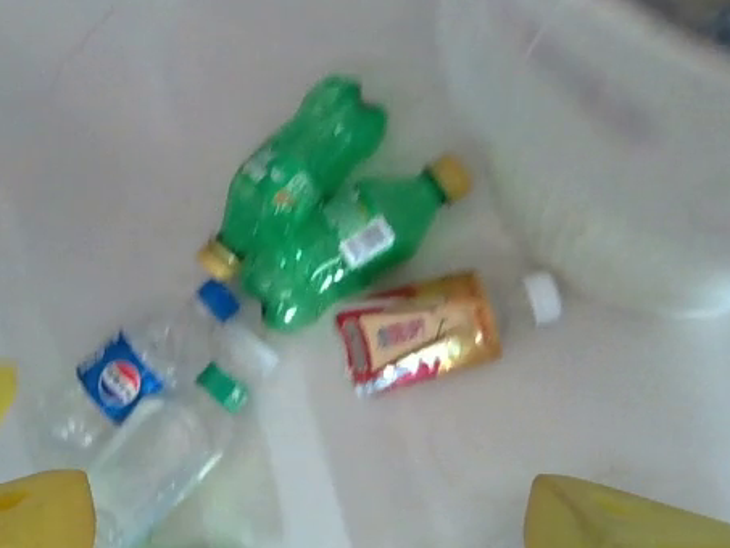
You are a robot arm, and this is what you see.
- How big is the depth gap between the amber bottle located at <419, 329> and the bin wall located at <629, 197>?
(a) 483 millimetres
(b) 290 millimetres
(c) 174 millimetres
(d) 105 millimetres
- c
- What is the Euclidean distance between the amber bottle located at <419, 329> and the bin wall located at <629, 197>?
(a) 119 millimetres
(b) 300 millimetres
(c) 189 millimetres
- c
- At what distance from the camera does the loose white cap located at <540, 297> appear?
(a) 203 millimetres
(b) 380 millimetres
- b
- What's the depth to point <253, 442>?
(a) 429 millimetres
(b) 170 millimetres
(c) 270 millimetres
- a
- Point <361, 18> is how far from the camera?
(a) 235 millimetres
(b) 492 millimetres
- b
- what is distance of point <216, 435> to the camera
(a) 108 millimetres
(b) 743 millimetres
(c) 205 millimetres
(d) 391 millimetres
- d
